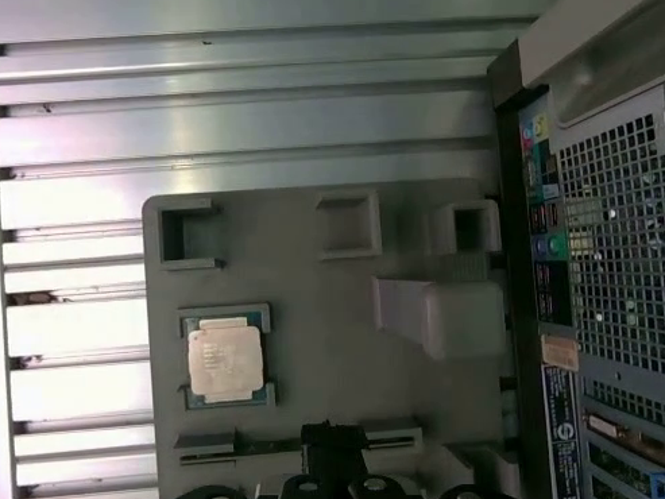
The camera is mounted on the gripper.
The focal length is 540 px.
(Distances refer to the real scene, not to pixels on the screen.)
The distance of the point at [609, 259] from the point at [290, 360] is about 7.2 inches.
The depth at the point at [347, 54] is 13.6 inches.
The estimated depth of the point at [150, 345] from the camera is 12.6 inches.
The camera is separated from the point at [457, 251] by 13.3 inches.
